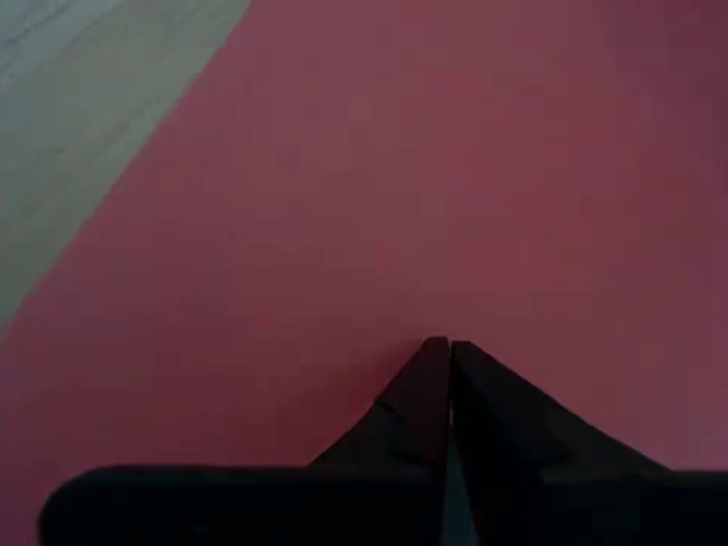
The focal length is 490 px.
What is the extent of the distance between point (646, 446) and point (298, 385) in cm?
8.7

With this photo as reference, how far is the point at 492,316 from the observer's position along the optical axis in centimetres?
11.1

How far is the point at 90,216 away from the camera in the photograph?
92 millimetres

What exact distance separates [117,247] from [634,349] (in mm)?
118

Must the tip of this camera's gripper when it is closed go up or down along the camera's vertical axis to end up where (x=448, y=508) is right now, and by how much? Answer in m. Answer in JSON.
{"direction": "down", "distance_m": 0.029}

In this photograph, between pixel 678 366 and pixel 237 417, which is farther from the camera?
pixel 678 366

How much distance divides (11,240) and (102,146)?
0.072ft

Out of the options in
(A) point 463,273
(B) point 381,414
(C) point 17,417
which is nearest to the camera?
(B) point 381,414

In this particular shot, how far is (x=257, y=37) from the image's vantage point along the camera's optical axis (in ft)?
0.343

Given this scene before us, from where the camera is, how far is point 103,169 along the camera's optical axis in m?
0.093

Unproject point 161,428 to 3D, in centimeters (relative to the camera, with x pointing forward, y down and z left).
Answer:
(9.4, 2.9, 3.7)

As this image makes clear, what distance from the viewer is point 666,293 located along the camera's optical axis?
0.398ft

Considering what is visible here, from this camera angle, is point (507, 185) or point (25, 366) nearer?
point (25, 366)

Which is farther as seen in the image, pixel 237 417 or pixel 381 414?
pixel 237 417

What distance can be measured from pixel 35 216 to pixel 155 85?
3.2 cm

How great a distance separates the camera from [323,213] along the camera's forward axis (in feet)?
0.342

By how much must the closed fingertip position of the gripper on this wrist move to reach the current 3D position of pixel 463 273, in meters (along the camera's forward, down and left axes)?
(0.002, -0.020, -0.004)

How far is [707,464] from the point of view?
119 mm

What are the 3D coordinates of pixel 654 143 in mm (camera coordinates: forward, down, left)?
(126, -35, -78)

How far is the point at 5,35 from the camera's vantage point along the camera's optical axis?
90 millimetres

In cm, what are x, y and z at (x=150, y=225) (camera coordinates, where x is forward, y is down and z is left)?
(9.6, -0.9, 4.0)

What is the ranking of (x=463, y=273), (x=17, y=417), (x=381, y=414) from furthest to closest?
(x=463, y=273) → (x=17, y=417) → (x=381, y=414)

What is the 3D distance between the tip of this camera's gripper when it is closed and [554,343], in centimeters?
2.7

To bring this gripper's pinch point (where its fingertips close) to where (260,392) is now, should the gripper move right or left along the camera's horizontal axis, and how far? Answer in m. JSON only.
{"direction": "left", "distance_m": 0.039}

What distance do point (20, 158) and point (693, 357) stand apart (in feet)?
0.508

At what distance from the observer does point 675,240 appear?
124mm
